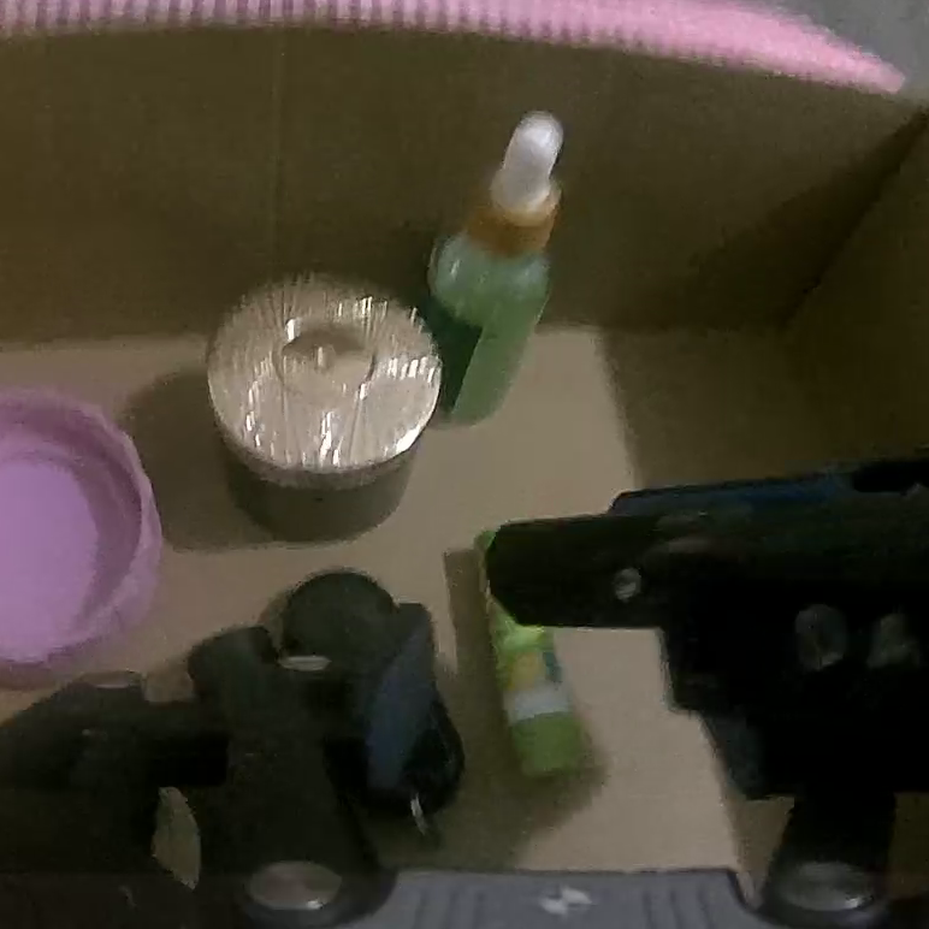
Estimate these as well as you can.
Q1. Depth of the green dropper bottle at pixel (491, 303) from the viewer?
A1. The green dropper bottle at pixel (491, 303) sits about 22.9 cm away.

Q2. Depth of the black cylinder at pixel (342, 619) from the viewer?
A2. The black cylinder at pixel (342, 619) sits about 20.9 cm away.

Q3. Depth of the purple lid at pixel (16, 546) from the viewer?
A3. The purple lid at pixel (16, 546) sits about 19.9 cm away.

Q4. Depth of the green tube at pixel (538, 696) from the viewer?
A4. The green tube at pixel (538, 696) sits about 21.2 cm away.

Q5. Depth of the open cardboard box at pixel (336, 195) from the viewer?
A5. The open cardboard box at pixel (336, 195) sits about 22.9 cm away.

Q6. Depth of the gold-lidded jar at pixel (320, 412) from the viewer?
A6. The gold-lidded jar at pixel (320, 412) sits about 20.7 cm away.

